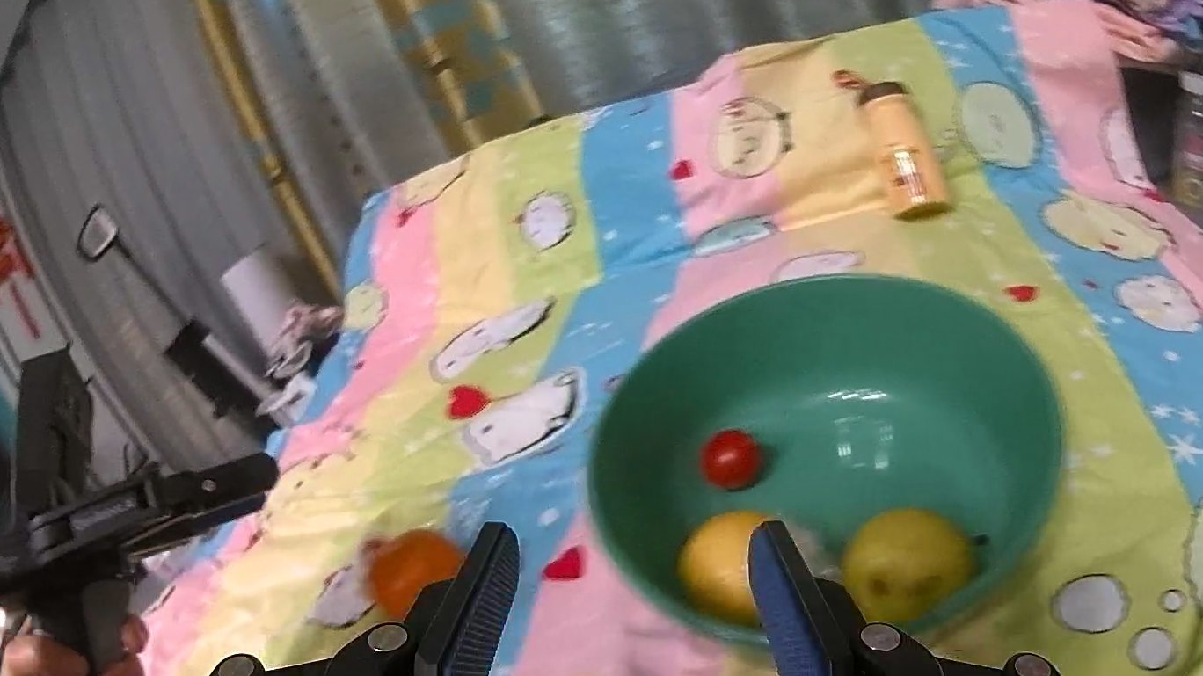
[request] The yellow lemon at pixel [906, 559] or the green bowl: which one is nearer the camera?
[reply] The yellow lemon is closer to the camera.
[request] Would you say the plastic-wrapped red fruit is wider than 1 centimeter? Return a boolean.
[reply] true
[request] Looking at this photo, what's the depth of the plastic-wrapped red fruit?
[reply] It's about 27.8 centimeters away.
